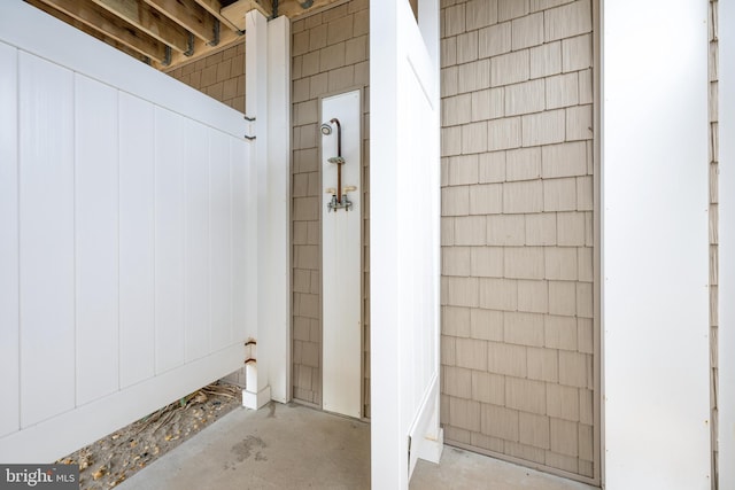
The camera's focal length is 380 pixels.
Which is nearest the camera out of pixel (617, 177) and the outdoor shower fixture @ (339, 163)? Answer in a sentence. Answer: That would be pixel (617, 177).
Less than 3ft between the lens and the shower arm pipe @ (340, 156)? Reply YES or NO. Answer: NO
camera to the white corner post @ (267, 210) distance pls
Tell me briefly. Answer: About 8ft.
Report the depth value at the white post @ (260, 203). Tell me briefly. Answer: Estimated at 8ft.
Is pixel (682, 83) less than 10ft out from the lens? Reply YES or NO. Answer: YES
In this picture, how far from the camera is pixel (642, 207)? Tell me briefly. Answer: Approximately 6ft.
